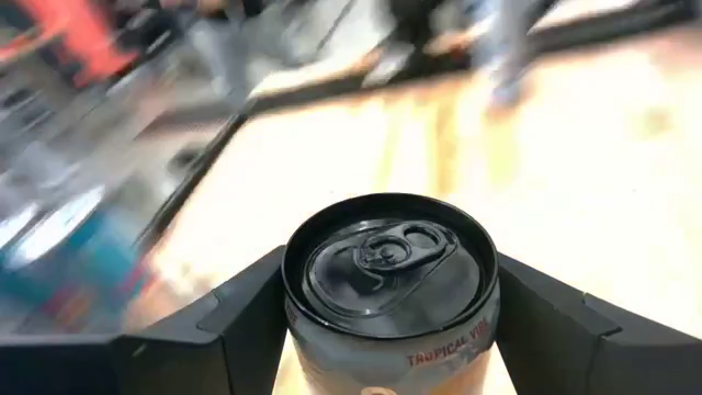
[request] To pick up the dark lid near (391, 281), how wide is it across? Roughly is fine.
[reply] Approx. 4 centimeters
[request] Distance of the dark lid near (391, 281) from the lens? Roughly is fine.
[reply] Approx. 8 centimeters
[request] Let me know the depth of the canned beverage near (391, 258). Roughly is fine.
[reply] Approx. 9 centimeters
